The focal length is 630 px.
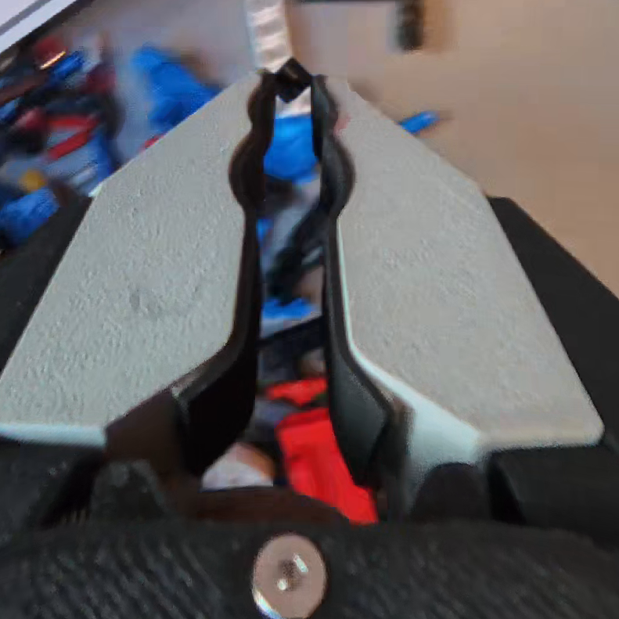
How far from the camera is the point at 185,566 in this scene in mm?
58

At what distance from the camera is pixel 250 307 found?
8.0 cm

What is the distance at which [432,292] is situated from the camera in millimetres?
82

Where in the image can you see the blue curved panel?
[289,146]

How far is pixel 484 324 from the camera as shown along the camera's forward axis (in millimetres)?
79

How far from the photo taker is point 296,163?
0.196m

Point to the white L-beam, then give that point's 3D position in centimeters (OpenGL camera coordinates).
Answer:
(264, 29), at (-1.4, 8.7, -18.1)

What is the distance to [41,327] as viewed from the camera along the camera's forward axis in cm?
7.8

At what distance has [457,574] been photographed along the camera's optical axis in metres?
0.058
